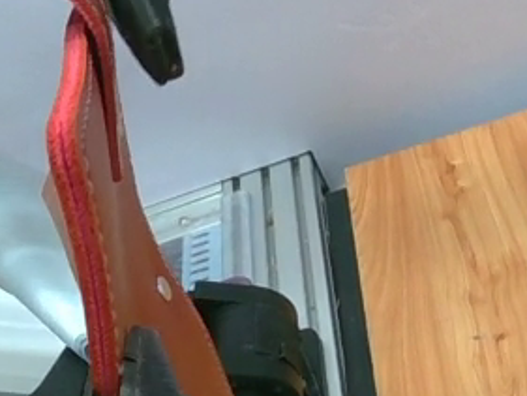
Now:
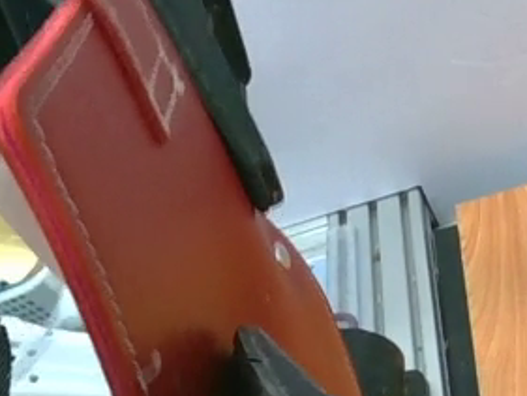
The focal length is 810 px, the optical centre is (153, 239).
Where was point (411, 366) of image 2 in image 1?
[305, 325]
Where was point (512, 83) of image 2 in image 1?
[396, 48]
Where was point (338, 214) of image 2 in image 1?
[232, 181]
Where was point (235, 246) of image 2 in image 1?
moved
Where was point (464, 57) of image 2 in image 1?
[349, 22]
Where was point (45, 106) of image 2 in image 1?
moved
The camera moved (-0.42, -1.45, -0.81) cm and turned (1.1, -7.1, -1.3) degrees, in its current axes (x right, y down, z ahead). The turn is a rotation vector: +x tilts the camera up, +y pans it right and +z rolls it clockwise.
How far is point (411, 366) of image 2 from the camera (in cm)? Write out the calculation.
Match in image 1: (305, 325)
Lens distortion: small
Without the rotation = (305, 325) rotated by (-1.1, 7.1, 1.3) degrees = (410, 348)
Parallax in y = 348 − 366 = -18 px
Pixels from centre = 348 − 239 = 109 px
Depth = (focal length × move down − pixels from centre × move ahead) ÷ parallax = (810 × (-1.45) − 109 × (-0.81)) ÷ (-18) = (-1174.5 − (-88.29)) ÷ (-18) = -1086.21 ÷ (-18) = 60.3 cm
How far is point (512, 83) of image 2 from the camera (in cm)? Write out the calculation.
Match in image 1: (396, 48)
Lens distortion: small
Without the rotation = (396, 48) rotated by (-1.1, 7.1, 1.3) degrees = (513, 63)
Parallax in y = 63 − 83 = -20 px
Pixels from centre = 63 − 239 = -176 px
Depth = (focal length × move down − pixels from centre × move ahead) ÷ parallax = (810 × (-1.45) − (-176) × (-0.81)) ÷ (-20) = (-1174.5 − 142.56) ÷ (-20) = -1317.06 ÷ (-20) = 65.9 cm
